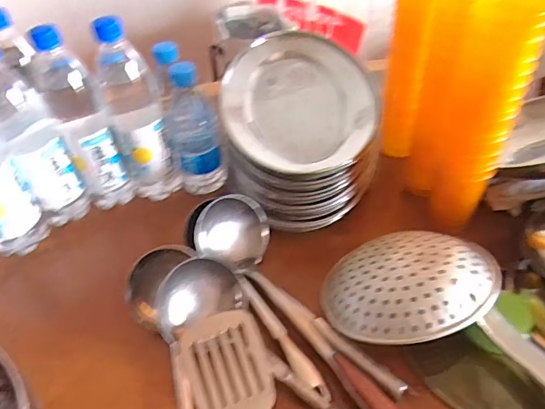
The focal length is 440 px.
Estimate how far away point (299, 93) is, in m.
0.598
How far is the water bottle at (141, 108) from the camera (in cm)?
54.1
